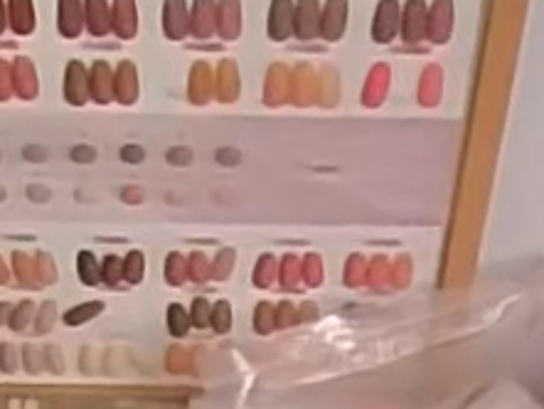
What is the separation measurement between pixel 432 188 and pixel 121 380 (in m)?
0.21

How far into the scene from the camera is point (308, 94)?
0.69 meters

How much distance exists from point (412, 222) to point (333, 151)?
6.3 centimetres

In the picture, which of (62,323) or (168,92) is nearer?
(168,92)

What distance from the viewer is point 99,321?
799 mm

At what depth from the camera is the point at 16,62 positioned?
677mm

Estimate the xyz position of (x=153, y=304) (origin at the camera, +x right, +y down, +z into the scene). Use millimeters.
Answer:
(-61, 52, 790)

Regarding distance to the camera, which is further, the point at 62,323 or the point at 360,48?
the point at 62,323

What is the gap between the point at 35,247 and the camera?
2.492 feet

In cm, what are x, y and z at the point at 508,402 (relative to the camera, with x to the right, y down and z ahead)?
(12.4, 10.4, 80.9)

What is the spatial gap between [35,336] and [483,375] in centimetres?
23.9

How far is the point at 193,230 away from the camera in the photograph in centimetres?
75.6

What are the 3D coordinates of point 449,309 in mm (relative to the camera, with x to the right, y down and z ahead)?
(90, 54, 786)

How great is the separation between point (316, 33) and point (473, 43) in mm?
69

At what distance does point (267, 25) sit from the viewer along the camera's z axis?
0.67 meters

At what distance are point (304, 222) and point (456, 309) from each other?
0.10 metres

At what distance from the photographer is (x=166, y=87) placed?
69.0 centimetres

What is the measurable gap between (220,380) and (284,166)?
0.12 metres

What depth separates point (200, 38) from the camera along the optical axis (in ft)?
2.20

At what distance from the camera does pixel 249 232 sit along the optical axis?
760 mm

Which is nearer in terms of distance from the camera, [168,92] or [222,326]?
[168,92]
